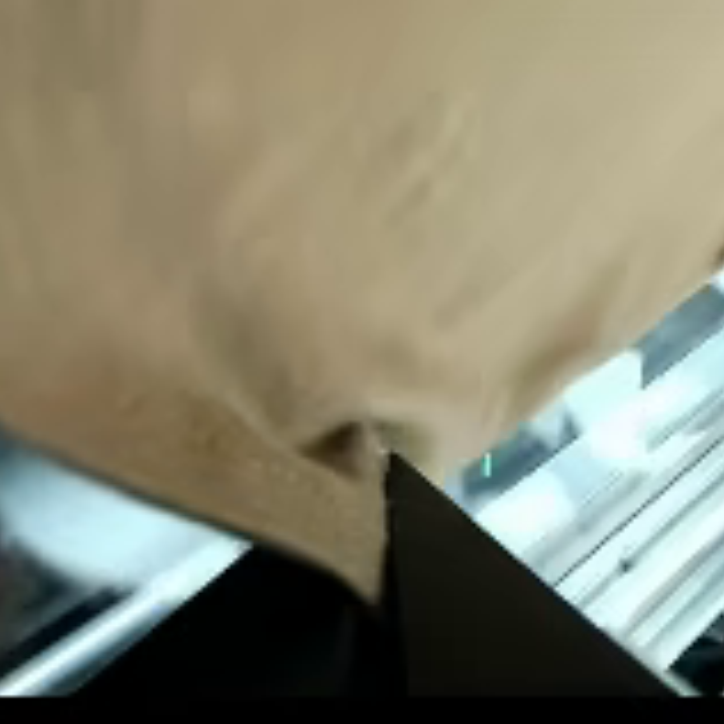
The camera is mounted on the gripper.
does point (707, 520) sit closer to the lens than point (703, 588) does Yes.
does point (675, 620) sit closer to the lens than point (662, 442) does No.
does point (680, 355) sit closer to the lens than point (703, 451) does Yes.
